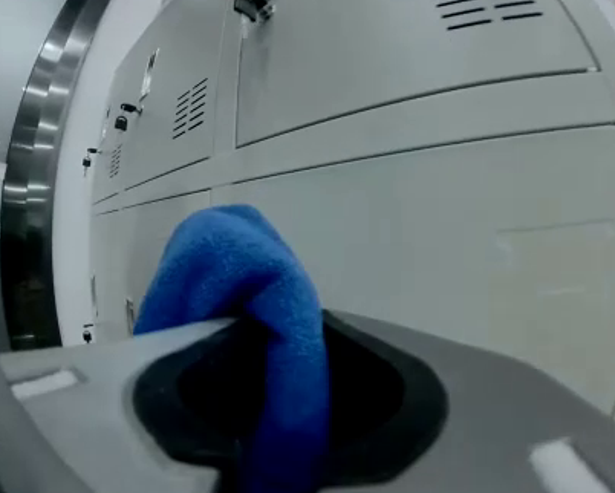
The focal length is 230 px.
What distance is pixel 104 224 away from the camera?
0.391 m

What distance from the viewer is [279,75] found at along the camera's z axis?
0.151 metres

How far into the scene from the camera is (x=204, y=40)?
204 millimetres

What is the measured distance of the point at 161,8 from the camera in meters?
0.308

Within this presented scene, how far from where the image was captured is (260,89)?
161 millimetres

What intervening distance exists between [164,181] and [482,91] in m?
0.310

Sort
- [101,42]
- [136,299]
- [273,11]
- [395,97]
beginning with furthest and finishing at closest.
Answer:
1. [101,42]
2. [136,299]
3. [273,11]
4. [395,97]

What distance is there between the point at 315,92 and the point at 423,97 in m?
0.072

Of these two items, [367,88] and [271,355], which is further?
[367,88]

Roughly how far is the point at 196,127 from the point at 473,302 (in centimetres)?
27.2

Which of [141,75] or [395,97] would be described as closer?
[395,97]

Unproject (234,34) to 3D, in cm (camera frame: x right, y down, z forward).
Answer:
(-7.8, -22.5, 17.6)

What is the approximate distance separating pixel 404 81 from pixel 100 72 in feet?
2.963

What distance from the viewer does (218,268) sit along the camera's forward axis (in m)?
0.086

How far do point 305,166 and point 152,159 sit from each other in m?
0.251

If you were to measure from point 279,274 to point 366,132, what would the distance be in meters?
0.096

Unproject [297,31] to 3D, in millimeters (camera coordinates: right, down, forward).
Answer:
(-6, -175, 139)

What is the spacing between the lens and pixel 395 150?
0.116 meters

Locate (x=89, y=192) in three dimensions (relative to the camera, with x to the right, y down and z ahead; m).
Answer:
(-0.623, -0.123, 0.491)

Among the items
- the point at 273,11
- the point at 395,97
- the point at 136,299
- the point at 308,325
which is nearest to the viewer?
the point at 308,325

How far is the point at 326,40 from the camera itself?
12.8 centimetres

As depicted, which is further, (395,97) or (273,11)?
(273,11)

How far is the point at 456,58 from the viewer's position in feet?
0.299
